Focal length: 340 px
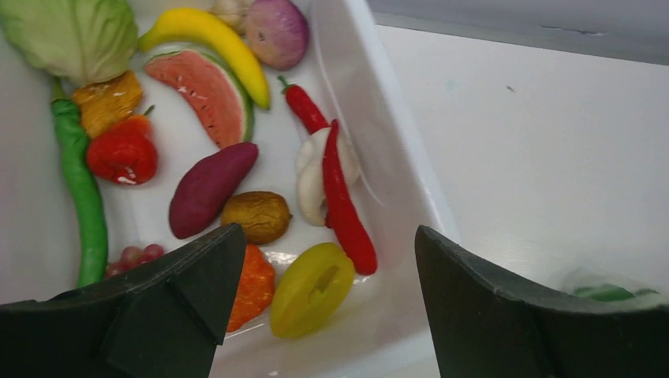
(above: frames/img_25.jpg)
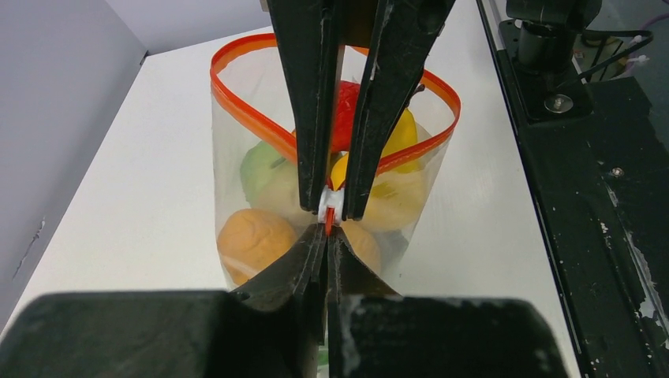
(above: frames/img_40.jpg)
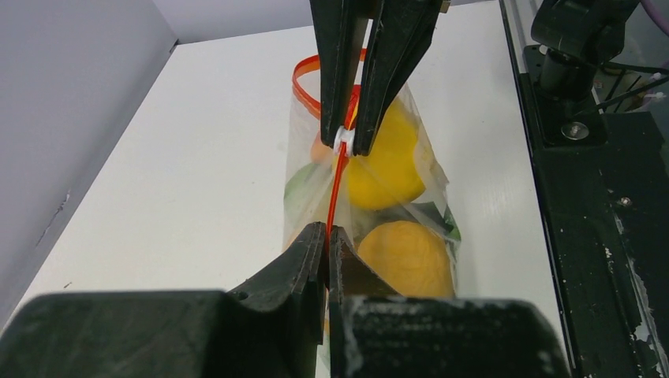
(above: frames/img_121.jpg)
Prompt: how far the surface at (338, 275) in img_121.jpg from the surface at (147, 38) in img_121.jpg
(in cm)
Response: About 87.3 centimeters, straight-line.

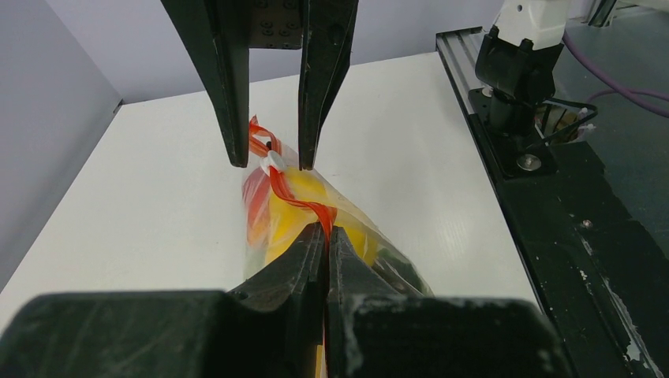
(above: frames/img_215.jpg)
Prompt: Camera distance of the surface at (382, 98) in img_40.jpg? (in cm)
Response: It's about 11.1 centimeters away.

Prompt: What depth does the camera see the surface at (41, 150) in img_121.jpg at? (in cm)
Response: Around 55.5 centimeters.

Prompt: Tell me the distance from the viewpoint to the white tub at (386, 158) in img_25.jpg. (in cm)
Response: Around 28.4 centimeters.

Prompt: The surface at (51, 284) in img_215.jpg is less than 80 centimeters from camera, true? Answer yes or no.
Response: Yes

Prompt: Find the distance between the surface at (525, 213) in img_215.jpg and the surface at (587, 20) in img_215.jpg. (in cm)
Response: Best guess: 49.7 centimeters.

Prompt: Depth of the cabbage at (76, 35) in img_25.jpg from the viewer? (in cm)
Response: I'd estimate 28.7 centimeters.

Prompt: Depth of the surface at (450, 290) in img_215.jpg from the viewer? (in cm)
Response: About 37.6 centimeters.

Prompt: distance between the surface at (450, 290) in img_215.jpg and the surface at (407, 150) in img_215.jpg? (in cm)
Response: Best guess: 22.7 centimeters.

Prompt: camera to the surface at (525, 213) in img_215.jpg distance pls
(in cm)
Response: The depth is 41.8 centimeters.

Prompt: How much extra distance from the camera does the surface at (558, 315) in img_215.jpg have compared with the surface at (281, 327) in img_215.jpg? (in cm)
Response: It's 29.3 centimeters farther away.

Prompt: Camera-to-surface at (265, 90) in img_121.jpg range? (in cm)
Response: I'd estimate 62.9 centimeters.

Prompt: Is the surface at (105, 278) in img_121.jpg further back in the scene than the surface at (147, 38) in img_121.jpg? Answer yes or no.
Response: No

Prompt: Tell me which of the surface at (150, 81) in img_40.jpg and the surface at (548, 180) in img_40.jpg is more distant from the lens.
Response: The surface at (150, 81) in img_40.jpg is deeper.

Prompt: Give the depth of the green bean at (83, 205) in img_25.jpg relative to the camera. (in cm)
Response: Depth: 29.7 centimeters.

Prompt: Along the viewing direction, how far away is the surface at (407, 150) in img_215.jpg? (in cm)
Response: It's about 52.3 centimeters away.

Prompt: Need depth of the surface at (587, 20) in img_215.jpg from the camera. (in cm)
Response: I'd say 65.3 centimeters.

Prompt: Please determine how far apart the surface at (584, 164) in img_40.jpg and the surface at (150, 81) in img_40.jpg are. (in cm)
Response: It's about 77.7 centimeters.

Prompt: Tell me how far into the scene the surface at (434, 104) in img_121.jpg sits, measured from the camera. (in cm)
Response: Close to 51.5 centimeters.

